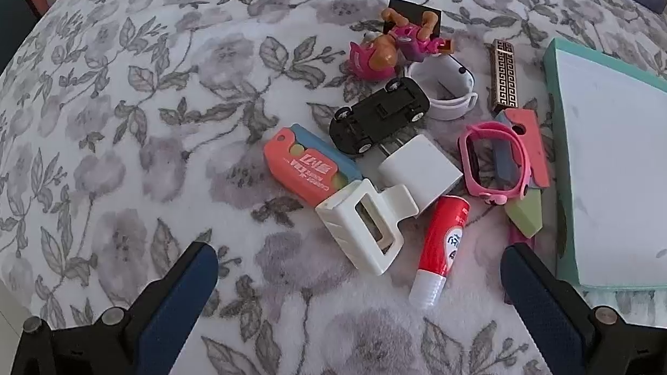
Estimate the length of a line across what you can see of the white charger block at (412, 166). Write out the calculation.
Real span: about 4.2 cm
Edges: (397, 150), (440, 195)
Apparent span = sqrt((440 - 397)^2 + (195 - 150)^2) = 62 px
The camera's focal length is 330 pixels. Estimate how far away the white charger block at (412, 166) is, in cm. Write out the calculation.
Depth = focal length * real span / apparent span = 330 * 4.2 / 62 = 22.4 cm
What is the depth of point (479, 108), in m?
0.270
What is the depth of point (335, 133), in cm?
24.0
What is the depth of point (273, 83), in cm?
27.9
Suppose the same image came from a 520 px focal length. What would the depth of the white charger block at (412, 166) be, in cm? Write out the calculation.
Depth = focal length * real span / apparent span = 520 * 4.2 / 62 = 35.2 cm
